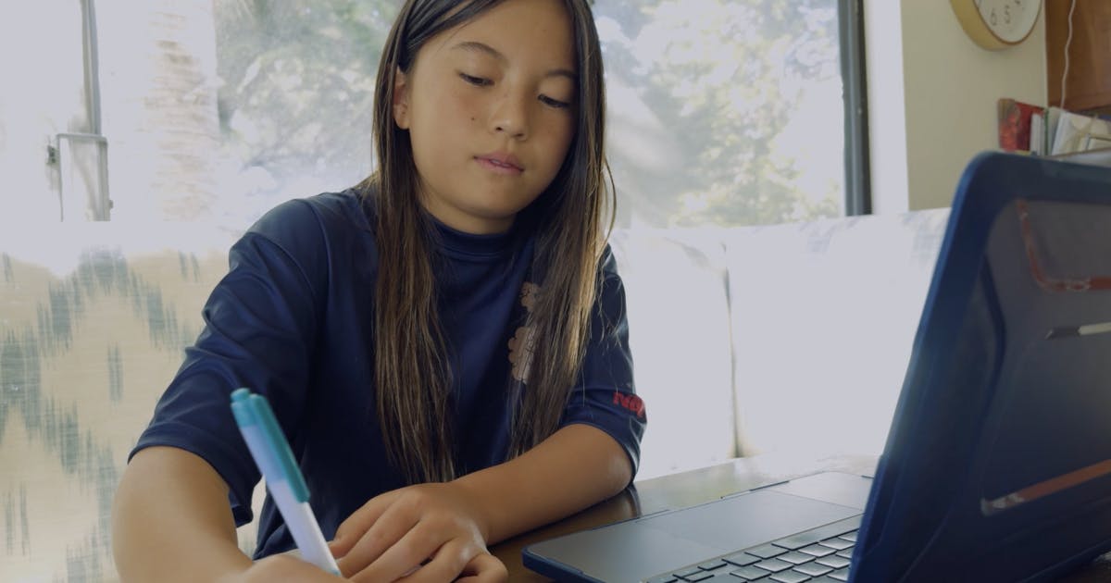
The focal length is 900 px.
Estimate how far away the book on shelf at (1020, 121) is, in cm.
271.7
